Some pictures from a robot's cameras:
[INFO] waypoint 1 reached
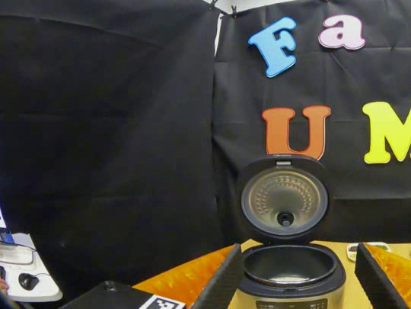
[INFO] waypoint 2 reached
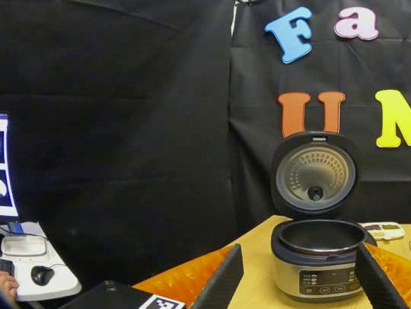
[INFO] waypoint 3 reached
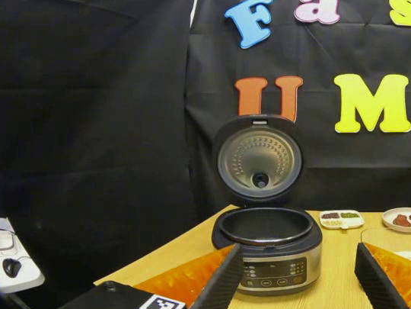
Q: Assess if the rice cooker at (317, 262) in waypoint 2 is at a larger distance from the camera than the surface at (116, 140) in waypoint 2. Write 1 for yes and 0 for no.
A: 0
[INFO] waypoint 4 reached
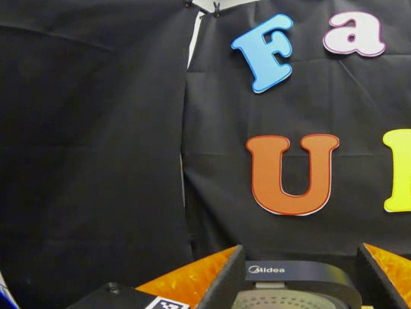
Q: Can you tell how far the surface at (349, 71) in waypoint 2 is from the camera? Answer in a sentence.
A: I'd say 929 millimetres.
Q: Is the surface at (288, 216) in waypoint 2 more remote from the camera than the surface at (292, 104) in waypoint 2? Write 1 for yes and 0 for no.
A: 0
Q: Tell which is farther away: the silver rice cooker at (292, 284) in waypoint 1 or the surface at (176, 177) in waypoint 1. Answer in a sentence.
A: The surface at (176, 177) in waypoint 1 is farther.
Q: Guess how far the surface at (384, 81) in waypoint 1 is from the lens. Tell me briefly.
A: 794 millimetres.
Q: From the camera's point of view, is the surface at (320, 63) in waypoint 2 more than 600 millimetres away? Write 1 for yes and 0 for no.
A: 1
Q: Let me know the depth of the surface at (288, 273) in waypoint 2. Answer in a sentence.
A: It's 409 millimetres away.
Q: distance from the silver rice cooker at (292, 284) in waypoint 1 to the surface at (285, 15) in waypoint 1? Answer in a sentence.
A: It comes to 1346 millimetres.
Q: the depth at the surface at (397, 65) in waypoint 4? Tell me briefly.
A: 574 millimetres.
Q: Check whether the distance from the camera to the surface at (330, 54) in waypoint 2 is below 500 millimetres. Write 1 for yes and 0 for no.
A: 0
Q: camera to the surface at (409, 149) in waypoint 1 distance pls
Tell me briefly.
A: Depth: 725 millimetres.
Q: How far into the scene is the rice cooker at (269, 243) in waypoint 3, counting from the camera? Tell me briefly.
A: Looks like 411 millimetres.
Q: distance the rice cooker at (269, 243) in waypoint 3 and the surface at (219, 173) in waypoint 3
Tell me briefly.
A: Approximately 226 millimetres.
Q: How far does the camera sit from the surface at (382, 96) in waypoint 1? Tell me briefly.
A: Approximately 807 millimetres.
